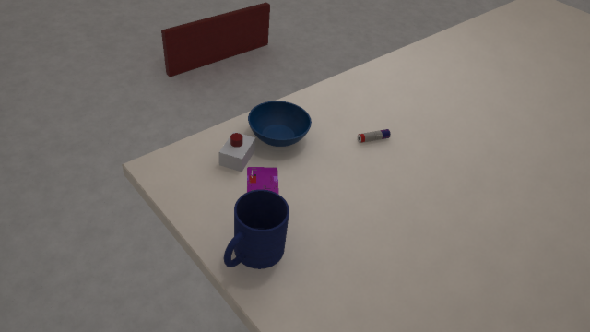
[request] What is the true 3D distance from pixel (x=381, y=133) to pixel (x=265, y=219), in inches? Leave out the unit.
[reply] 12.8
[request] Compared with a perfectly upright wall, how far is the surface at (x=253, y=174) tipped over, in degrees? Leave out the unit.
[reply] 90
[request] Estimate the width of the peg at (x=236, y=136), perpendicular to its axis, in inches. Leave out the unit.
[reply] 0.9
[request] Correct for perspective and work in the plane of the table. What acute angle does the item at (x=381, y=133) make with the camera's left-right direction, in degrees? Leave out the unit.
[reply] 20
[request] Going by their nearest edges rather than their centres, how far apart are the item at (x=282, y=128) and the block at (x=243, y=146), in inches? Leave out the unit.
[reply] 0.2
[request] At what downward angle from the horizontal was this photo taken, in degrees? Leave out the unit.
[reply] 43
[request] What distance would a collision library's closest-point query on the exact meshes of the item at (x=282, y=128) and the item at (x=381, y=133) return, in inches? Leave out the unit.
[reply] 3.9
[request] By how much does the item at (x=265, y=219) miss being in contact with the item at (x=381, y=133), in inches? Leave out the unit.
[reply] 10.9
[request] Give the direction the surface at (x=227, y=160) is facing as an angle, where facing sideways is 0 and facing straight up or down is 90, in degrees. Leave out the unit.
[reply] 1
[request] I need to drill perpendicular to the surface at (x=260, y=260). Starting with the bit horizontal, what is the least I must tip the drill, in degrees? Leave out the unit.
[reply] 0
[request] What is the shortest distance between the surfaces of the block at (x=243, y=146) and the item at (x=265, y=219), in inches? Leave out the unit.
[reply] 5.0
